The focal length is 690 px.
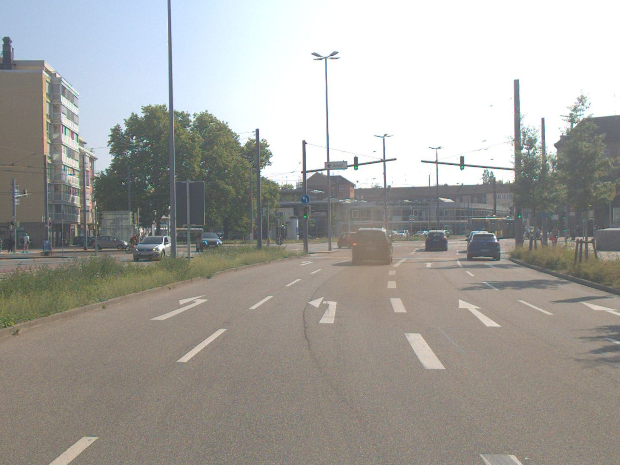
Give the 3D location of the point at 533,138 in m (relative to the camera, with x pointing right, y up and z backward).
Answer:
(11.59, 4.66, -35.99)

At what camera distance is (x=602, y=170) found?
2440cm

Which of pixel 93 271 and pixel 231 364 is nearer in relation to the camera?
pixel 231 364

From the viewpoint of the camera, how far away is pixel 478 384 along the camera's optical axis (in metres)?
7.15

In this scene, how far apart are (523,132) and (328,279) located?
18.9m

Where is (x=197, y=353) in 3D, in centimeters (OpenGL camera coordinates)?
(-143, -147, -872)

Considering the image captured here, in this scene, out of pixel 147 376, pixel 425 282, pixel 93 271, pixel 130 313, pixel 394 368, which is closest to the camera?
pixel 147 376

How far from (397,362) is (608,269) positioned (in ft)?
48.0

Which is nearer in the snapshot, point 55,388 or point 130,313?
point 55,388

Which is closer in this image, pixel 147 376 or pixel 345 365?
pixel 147 376

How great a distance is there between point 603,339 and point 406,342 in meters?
3.06

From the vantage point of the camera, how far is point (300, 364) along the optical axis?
319 inches

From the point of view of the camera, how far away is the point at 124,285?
15.6 meters

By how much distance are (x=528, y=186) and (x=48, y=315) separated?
29.2 metres

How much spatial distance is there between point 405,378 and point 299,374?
115cm

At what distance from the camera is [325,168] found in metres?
45.5

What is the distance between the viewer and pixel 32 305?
36.7 ft

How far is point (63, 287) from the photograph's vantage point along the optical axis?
1317 cm

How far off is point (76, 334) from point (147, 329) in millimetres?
1121

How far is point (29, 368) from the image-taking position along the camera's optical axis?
7574 millimetres

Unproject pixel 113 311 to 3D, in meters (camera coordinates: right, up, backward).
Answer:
(-3.86, -1.47, -13.42)

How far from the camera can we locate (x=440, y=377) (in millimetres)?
7508

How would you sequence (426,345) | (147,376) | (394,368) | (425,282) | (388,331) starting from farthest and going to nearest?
(425,282) → (388,331) → (426,345) → (394,368) → (147,376)
